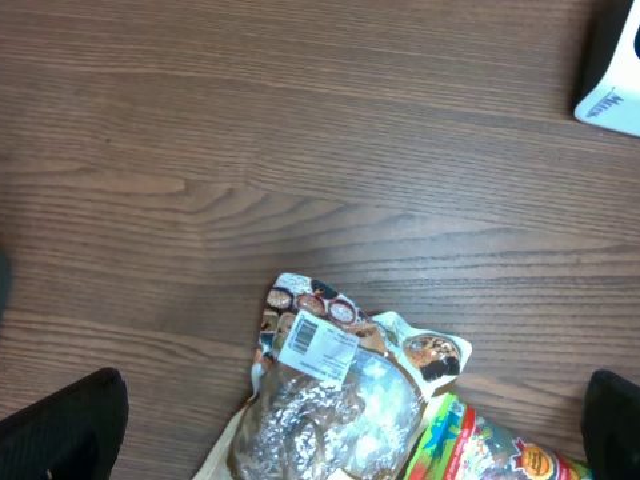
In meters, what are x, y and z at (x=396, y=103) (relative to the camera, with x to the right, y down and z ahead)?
(0.064, -0.114, 0.356)

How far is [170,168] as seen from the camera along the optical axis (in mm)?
362

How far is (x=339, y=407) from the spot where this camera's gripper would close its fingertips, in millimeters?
221

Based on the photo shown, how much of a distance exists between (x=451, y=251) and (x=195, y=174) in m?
0.22

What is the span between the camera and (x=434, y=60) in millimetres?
358

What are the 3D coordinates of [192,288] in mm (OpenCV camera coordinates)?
(-100, 39, 351)

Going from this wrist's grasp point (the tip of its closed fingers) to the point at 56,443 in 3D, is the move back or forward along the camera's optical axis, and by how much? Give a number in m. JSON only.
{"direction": "back", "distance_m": 0.019}

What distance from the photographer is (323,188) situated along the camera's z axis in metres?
0.35

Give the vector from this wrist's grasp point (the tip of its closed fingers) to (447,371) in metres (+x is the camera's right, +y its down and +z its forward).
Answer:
(0.087, 0.062, 0.215)

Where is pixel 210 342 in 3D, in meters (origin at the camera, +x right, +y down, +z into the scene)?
(-0.086, 0.080, 0.347)

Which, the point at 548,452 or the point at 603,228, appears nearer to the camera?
the point at 548,452

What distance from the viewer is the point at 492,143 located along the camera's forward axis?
1.143ft

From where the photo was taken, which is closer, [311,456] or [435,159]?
[311,456]

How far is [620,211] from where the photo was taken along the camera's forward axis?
33.7 centimetres

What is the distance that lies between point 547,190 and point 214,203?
27.2 centimetres

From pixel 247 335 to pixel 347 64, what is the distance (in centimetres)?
23.6

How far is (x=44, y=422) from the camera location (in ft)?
0.24

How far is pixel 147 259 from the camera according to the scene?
35.6cm

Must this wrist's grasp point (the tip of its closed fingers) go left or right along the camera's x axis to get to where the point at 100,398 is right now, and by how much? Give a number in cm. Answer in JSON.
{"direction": "left", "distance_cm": 4.9}

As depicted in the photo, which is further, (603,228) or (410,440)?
(603,228)

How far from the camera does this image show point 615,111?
0.32 m

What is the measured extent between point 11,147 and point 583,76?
47.8 cm

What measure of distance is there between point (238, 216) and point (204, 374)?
0.415ft

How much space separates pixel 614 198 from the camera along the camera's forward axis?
13.33 inches

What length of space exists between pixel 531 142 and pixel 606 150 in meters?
0.06
